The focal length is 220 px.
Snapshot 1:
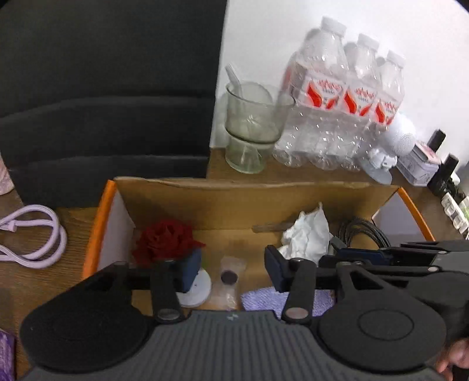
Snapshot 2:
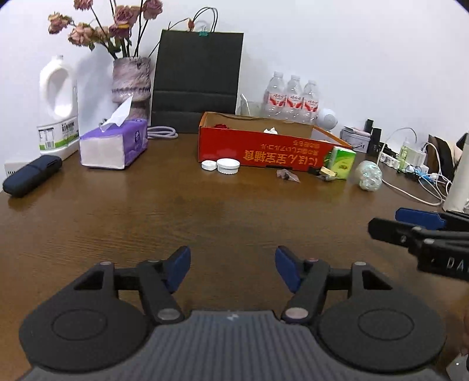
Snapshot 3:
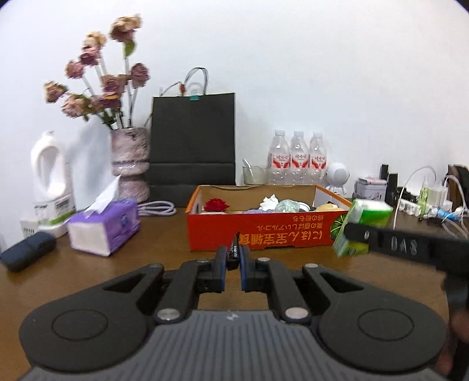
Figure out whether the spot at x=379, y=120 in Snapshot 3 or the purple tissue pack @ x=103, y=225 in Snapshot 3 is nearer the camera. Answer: The purple tissue pack @ x=103, y=225 in Snapshot 3
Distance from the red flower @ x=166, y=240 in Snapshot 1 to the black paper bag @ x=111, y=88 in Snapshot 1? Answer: Around 132 millimeters
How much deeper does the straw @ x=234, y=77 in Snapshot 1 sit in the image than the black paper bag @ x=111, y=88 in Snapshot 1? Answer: Around 113 millimeters
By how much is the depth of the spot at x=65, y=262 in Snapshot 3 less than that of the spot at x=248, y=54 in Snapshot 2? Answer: 326 millimeters
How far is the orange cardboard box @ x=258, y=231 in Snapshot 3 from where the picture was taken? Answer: Around 356 millimeters
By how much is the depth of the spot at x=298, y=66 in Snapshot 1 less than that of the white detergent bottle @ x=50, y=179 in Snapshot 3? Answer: 145 millimeters
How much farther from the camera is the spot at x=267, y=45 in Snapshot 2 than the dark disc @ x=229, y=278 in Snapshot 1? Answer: 417 millimeters
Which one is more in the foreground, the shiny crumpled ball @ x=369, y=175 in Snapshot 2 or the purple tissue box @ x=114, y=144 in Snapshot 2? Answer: The purple tissue box
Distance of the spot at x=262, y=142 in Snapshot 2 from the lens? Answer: Around 391 millimeters
